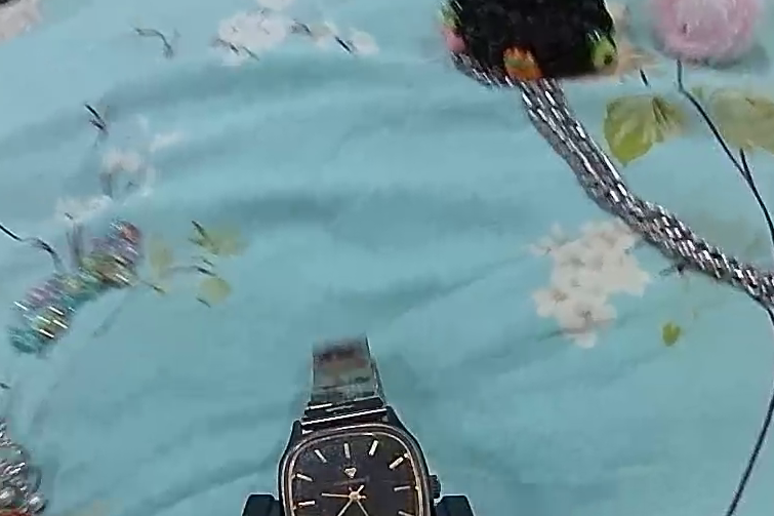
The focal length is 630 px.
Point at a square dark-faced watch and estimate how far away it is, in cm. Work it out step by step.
Location: (359, 490)
Edge pixels: (282, 504), (435, 478)
Size in the image = √((435 - 282)² + (504 - 478)²) = 155 px
Actual size ≈ 2.9 cm
Distance from the camera = focal length · actual size / size in the image = 630 · 2.9 / 155 = 11.8 cm
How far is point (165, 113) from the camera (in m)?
0.26
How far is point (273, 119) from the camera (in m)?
0.24
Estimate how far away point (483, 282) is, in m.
0.17
